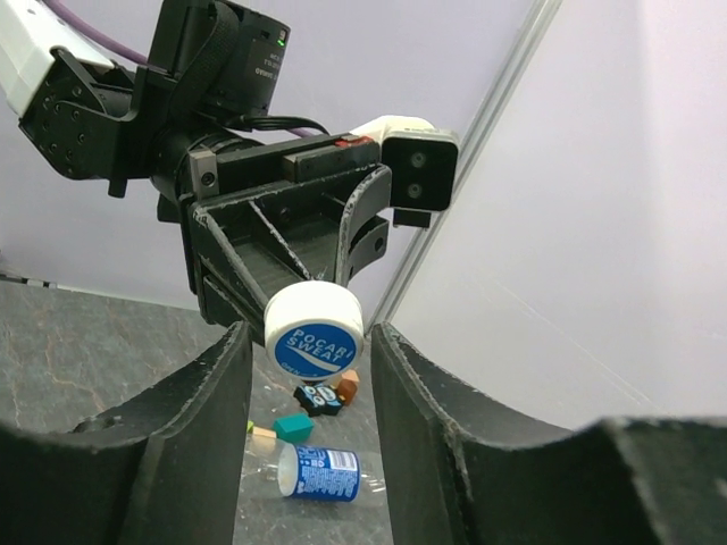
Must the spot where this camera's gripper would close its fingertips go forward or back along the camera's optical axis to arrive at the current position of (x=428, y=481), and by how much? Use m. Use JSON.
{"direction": "back", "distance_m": 0.080}

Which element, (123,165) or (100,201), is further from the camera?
(100,201)

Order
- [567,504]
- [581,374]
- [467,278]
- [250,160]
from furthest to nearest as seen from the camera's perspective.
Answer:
[467,278] → [581,374] → [250,160] → [567,504]

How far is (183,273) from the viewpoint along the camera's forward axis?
2.783 ft

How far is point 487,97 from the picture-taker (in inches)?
36.48

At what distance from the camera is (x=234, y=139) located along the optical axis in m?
0.257

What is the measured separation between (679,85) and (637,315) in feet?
1.010

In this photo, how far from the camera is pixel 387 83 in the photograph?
0.835m

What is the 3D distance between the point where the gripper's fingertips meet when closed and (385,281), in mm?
901

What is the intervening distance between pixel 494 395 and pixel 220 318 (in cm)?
69.4

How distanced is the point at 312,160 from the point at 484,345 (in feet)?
2.295

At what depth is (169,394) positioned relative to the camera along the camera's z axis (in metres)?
0.086

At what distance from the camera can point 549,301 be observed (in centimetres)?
77.5

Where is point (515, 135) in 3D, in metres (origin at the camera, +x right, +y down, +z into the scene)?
(0.265, -0.241, 0.893)

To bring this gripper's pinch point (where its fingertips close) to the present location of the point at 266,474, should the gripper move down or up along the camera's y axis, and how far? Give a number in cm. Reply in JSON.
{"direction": "down", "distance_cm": 21.1}

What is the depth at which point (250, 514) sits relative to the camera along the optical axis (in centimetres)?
49.8

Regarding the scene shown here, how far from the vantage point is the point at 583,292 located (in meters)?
0.734

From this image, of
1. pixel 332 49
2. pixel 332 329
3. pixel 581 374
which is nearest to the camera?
pixel 332 329

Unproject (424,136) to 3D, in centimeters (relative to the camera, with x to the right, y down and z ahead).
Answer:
(3.2, -7.2, 26.6)

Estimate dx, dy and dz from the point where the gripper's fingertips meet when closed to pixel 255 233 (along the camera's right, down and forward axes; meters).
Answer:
(-0.030, -0.034, 0.054)

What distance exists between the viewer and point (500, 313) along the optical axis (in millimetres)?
845

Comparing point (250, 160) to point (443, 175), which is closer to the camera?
point (250, 160)

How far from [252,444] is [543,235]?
1.798 feet

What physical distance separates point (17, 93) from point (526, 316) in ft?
2.376

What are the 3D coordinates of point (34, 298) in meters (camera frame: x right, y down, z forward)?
(-0.459, 0.036, 0.642)

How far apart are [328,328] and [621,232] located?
67.9cm

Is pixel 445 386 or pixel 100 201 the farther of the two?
pixel 100 201
